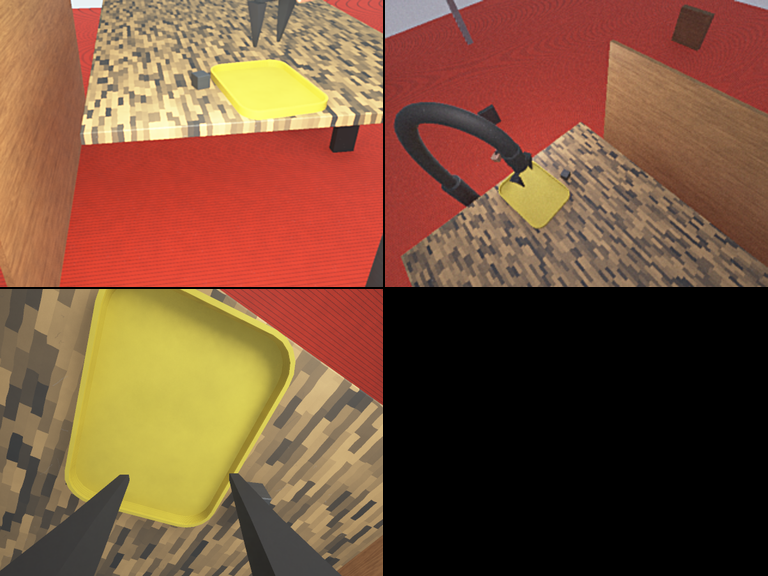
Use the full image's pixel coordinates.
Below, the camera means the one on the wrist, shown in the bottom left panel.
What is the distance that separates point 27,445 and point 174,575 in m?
0.351

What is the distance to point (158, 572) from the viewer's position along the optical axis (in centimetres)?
37.7

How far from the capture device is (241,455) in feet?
0.877

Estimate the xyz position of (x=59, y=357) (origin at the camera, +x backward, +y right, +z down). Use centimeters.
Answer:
(-22.1, -15.1, -8.7)

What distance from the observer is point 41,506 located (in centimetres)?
30.2

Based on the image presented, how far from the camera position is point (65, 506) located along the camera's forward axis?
0.304 metres

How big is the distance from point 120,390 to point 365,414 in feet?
1.075

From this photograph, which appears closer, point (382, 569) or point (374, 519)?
point (374, 519)

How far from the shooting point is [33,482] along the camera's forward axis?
0.284 metres

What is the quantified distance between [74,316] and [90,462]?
0.591ft

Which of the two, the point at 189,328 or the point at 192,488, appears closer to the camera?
the point at 189,328

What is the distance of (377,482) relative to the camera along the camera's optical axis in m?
0.313

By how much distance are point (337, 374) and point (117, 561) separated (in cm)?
46.6

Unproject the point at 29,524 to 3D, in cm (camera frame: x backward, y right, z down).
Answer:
(-31.5, -26.9, 15.2)

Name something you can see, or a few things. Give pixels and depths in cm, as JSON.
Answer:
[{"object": "tray", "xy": [171, 399], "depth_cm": 24.3}]

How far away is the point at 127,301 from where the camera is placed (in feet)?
0.662

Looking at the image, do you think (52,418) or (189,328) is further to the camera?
(52,418)

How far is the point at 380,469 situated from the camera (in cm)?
30.4
